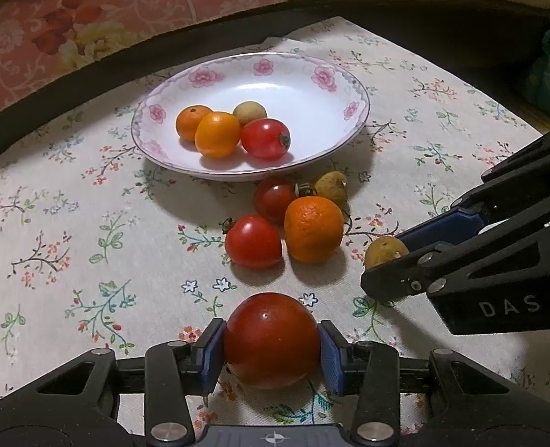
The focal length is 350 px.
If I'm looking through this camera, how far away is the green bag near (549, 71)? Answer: 77.1cm
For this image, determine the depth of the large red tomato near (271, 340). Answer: 12.2cm
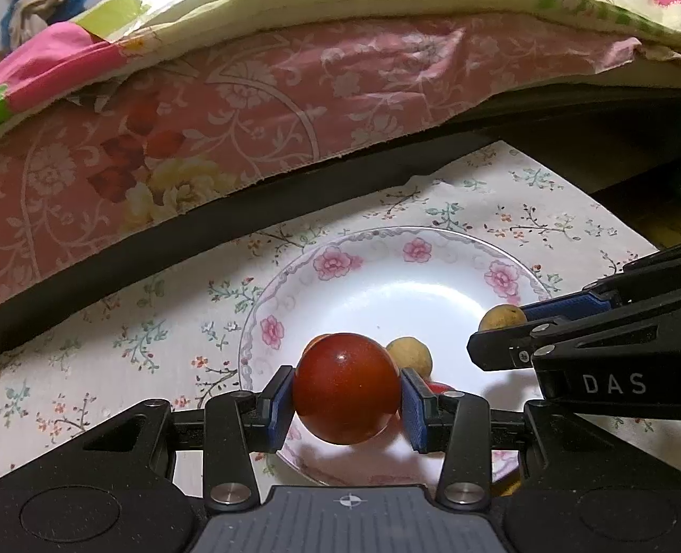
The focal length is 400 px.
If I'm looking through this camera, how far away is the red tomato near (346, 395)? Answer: 12.4cm
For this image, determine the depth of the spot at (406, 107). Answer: 31.2cm
